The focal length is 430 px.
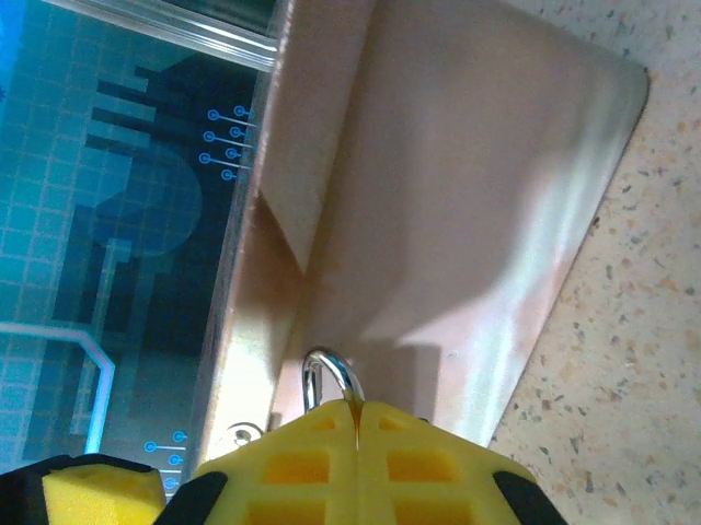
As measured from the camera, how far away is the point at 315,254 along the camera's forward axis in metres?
0.10

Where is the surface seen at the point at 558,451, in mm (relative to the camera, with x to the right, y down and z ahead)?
(53, 47, 109)

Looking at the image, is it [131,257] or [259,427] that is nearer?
[259,427]

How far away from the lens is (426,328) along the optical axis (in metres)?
0.11

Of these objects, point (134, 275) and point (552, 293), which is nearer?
point (552, 293)

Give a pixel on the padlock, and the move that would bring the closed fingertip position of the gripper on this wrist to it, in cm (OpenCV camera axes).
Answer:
[325,354], offset (-0.7, -1.4, 0.7)

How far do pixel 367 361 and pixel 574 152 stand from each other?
72 mm

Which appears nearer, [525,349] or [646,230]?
[646,230]

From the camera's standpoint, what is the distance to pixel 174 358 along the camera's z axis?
0.68 m

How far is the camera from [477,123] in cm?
9.7

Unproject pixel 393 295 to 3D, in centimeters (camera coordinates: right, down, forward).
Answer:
(1.0, 0.7, 10.5)

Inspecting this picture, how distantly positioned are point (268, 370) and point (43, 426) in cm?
71.0

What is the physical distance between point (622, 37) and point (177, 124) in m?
0.70

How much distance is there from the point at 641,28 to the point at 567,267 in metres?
0.06

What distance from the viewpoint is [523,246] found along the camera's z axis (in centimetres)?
11.0

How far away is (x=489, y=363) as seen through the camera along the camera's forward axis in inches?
4.71

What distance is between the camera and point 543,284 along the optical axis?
0.375 feet

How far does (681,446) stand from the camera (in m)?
0.08
